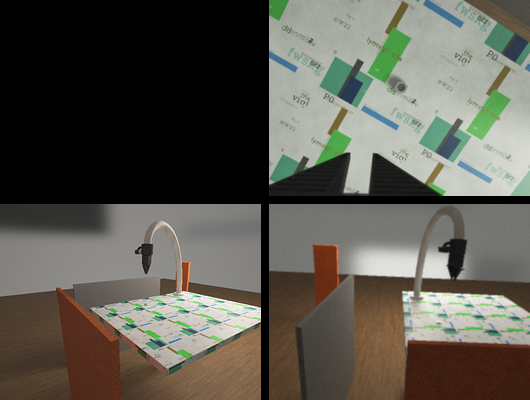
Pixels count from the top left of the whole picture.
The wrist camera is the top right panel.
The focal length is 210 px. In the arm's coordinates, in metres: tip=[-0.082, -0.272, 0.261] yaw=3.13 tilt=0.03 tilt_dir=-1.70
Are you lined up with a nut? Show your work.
Nut: pixel (405, 87)
Where the gripper would land: (372, 98)
Gap right in the image: about 0.053 m
Gap up in the image: about 0.020 m
Image right, in the arm's axes = (cos(yaw), sin(yaw)) = (cos(3.13), sin(3.13)) = (-1.000, 0.012)
Image up, in the arm's axes = (-sin(yaw), cos(yaw)) = (-0.012, -1.000)
Move = gap right * image right + gap up * image up = 0.053 * (-1.000, 0.012) + 0.020 * (-0.012, -1.000) = (-0.053, -0.019) m
Target = tip + move = (-0.082, -0.272) + (-0.053, -0.019) = (-0.135, -0.291) m
Length of the move = sqrt((-0.053)^2 + (-0.019)^2) = 0.056 m
Lined up (within 0.02 m)? 0.056 >= 0.02, so no
